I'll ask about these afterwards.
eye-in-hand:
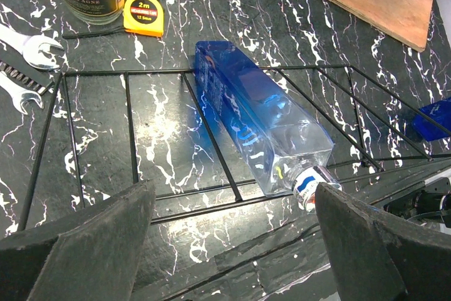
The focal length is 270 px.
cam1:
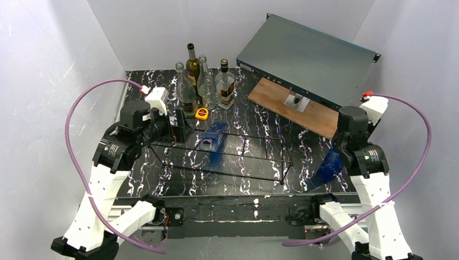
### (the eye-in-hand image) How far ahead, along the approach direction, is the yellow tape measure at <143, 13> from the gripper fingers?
33.3 cm.

